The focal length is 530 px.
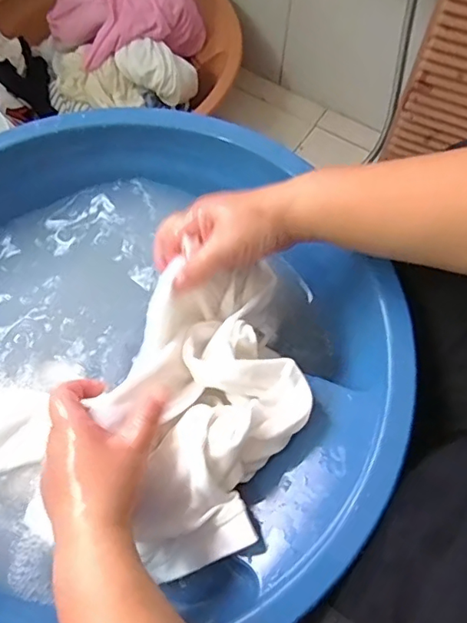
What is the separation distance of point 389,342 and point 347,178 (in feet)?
0.41

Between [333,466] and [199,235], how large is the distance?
201 millimetres

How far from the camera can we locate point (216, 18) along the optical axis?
100.6cm

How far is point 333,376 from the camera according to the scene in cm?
44.6

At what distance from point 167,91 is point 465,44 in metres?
0.45

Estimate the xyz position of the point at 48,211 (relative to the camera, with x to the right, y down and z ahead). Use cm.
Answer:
(-19.6, -10.4, 56.0)

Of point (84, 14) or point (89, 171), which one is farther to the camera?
point (84, 14)

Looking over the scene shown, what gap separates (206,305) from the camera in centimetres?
44.3

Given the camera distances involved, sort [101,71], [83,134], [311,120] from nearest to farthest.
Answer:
[83,134]
[101,71]
[311,120]

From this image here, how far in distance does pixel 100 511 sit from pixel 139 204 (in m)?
0.34

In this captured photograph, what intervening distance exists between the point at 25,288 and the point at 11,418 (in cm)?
13.4

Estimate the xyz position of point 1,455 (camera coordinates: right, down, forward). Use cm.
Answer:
(-19.9, 12.3, 43.5)

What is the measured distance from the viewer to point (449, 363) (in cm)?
41.8

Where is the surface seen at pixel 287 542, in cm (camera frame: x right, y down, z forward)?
(3.8, 16.0, 35.3)

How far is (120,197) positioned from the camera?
0.56 m

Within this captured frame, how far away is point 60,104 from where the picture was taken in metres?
0.93

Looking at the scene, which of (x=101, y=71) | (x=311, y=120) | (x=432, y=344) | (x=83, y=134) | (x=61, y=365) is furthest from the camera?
(x=311, y=120)

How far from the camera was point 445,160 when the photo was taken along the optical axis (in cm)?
35.3

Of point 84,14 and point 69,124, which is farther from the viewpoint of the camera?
point 84,14

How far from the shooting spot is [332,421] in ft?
1.29

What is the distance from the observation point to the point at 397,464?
0.37m

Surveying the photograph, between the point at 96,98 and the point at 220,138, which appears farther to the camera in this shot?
the point at 96,98

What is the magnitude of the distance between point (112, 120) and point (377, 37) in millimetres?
645
